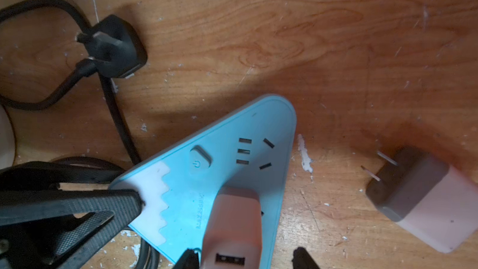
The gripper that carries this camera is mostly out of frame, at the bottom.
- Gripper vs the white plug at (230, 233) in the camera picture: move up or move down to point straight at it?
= up
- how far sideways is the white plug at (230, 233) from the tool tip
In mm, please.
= left by 7
